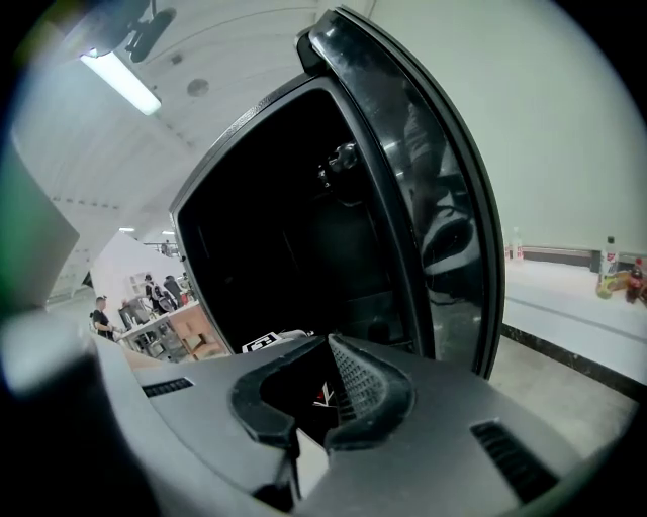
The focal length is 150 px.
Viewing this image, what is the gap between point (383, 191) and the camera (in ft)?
0.374

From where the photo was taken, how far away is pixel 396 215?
0.378ft

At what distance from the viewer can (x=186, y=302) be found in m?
1.876

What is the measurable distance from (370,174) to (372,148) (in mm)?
21

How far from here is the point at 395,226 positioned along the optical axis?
0.386 ft

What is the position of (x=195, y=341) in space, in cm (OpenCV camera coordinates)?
(-208.4, 133.7, 183.4)

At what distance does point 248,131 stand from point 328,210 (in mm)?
320

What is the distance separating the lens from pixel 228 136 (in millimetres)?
154

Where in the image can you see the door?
[435,202]

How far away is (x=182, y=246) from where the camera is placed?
0.243 metres

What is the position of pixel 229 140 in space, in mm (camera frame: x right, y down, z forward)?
(-128, -157, 155)

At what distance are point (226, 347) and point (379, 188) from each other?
0.391 m

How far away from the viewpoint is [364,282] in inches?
18.18

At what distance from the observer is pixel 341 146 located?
153 millimetres

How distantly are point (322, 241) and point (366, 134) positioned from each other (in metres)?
0.379
